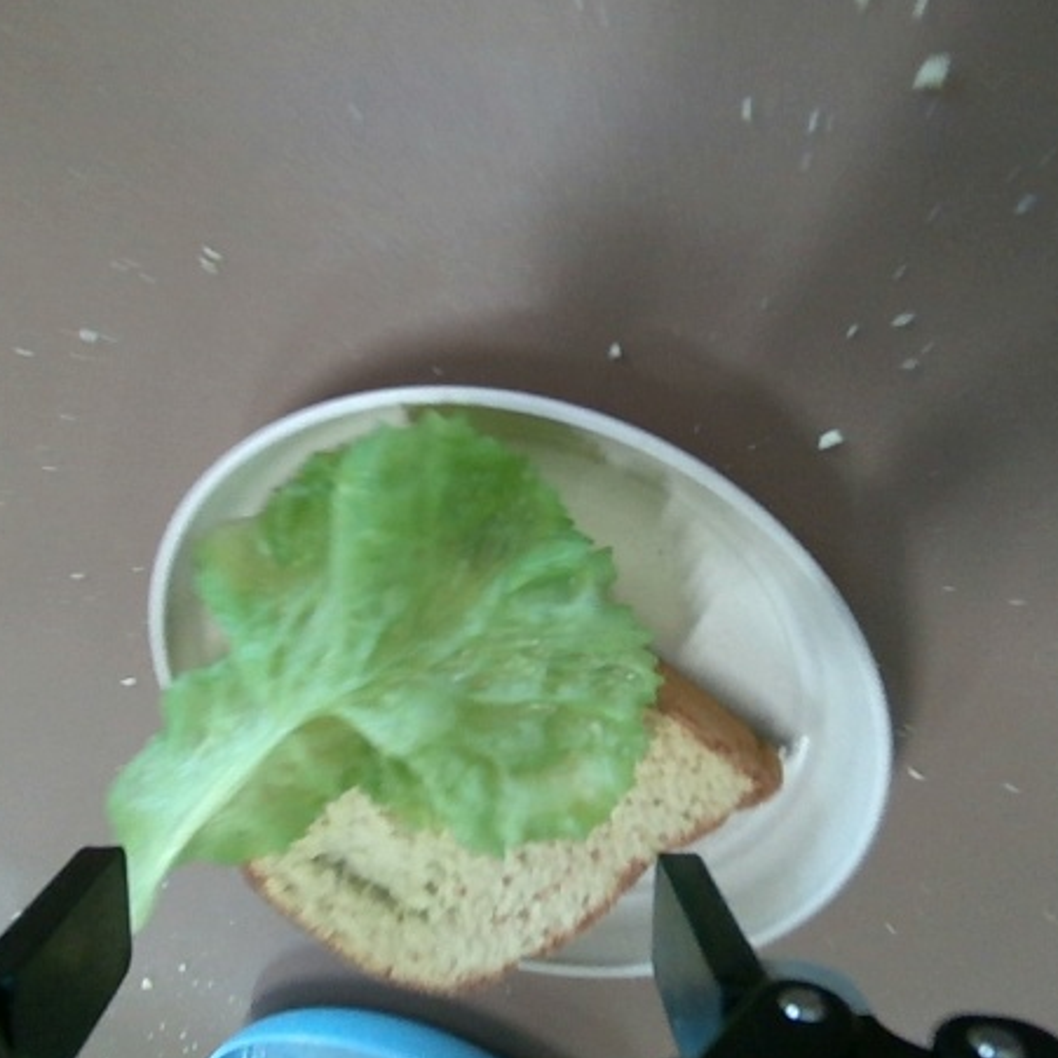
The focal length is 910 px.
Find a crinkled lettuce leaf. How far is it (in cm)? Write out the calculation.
Position in the image: (437, 655)
Edge pixels: (167, 691), (618, 603)
Apparent size = √((618 − 167)² + (691 − 603)²) = 460 px
Real size ≈ 9.5 cm
Depth = focal length × real size ÷ apparent size = 910 × 9.5 ÷ 460 = 18.8 cm
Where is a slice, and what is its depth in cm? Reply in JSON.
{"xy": [437, 916], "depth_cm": 26.4}
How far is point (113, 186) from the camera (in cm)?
21.6
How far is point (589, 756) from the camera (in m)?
0.197
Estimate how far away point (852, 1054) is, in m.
0.097
